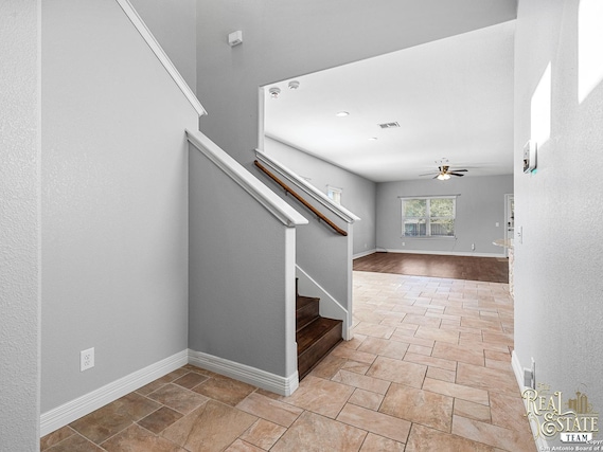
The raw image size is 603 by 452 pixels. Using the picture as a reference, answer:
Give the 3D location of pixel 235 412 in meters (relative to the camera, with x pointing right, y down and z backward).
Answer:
(-0.38, 1.08, -1.87)

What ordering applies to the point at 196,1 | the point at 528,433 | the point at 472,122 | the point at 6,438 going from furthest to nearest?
1. the point at 472,122
2. the point at 196,1
3. the point at 528,433
4. the point at 6,438

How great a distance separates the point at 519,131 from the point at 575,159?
1376 mm

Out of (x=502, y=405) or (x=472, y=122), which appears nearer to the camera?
(x=502, y=405)

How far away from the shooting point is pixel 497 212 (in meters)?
10.2

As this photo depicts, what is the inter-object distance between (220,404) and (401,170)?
8.44 m

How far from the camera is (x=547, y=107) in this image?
151 centimetres

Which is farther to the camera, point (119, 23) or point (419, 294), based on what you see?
point (419, 294)

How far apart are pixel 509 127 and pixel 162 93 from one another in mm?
5169

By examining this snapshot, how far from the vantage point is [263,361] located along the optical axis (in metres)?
2.14

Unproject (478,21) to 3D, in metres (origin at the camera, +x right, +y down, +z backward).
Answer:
(1.34, -1.55, -2.51)

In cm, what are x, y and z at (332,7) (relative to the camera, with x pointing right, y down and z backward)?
(27, -197, -294)

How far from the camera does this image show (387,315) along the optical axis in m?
3.84

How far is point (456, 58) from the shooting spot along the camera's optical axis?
3.07m

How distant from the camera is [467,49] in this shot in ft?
9.45

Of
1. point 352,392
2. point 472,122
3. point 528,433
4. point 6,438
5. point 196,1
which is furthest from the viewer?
point 472,122

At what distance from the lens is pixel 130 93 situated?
6.68 ft

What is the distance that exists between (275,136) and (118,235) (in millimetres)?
4223

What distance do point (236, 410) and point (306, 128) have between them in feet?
14.2

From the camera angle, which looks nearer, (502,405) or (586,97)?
(586,97)

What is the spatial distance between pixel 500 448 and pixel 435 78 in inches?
129

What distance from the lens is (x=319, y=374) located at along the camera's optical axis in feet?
7.80

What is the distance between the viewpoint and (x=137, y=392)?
2.04 m
